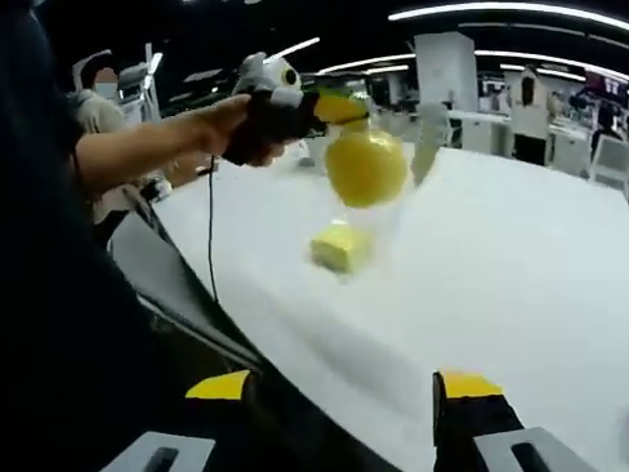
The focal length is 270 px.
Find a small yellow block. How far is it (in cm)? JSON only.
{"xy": [342, 248], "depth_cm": 42.3}
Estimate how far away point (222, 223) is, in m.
0.699
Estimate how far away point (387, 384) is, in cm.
26.0
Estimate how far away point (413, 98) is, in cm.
491.3
